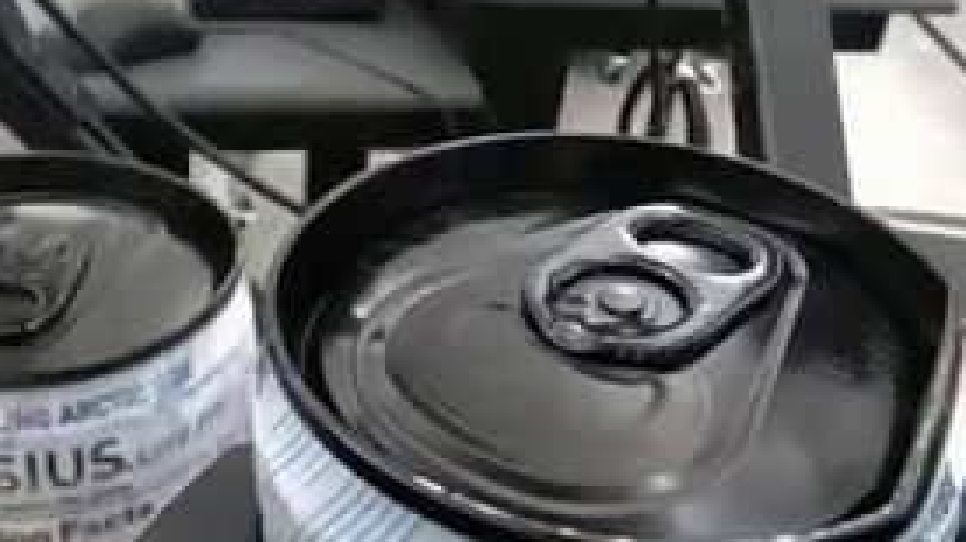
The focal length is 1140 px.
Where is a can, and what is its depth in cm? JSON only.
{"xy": [603, 396], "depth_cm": 8.6}
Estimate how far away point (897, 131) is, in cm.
352.1
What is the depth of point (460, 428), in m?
0.082
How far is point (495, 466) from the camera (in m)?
0.079
